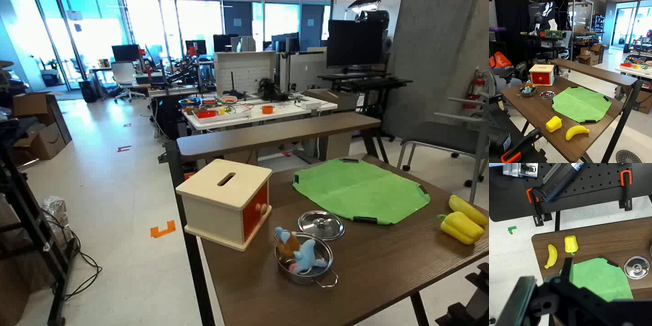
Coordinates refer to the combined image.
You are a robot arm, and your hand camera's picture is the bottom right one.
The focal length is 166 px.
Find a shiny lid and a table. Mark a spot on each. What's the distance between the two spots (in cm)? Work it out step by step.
Shiny lid: pixel (636, 267), depth ≈ 62.7 cm
Table: pixel (608, 237), depth ≈ 60.0 cm
Difference in the image plane ≈ 15.6 cm
Depth difference = 62.7 − 60.0 = 2.7 cm
Distance = √(difference in the image plane² + depth difference²) = √(15.6² + 2.7²) = 15.8 cm
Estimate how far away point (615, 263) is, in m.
0.629
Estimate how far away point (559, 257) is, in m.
0.638
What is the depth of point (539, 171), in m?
0.482
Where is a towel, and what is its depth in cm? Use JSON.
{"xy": [599, 276], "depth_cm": 64.1}
